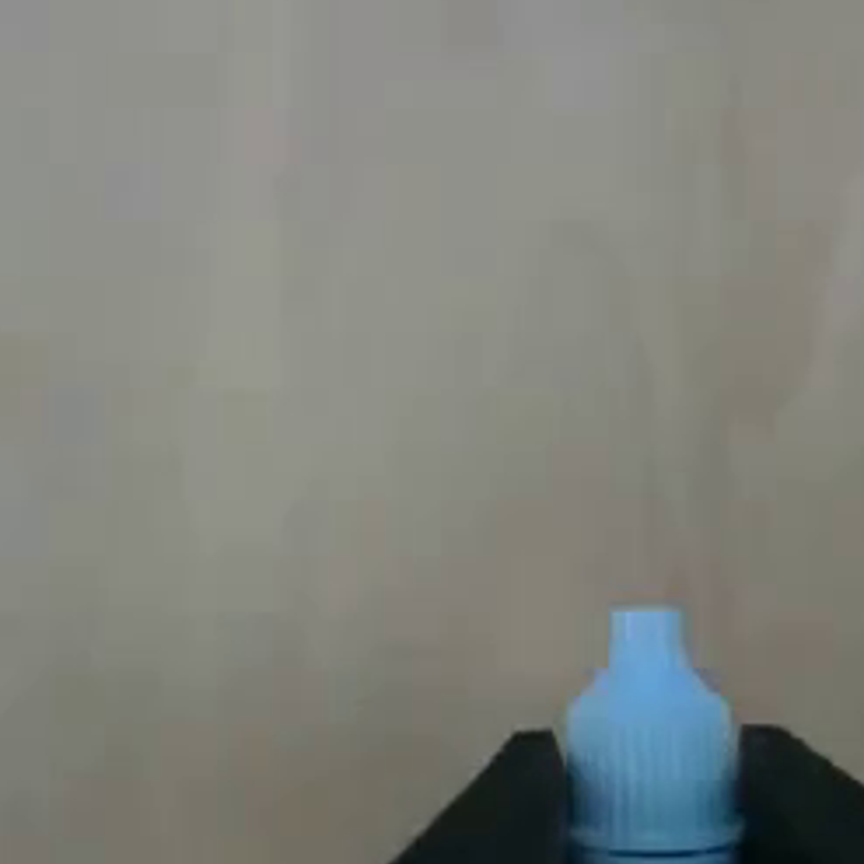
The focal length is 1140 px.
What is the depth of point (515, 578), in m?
0.137
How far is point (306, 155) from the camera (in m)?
0.136
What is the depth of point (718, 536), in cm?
13.8
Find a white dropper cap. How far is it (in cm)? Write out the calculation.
Location: (648, 715)
Endpoints: (569, 765), (736, 758)
Span in the image = sqrt((736 - 569)^2 + (765 - 758)^2) = 167 px
Actual span ≈ 1.4 cm
Depth = focal length * actual span / span in the image = 1140 * 1.4 / 167 = 9.6 cm
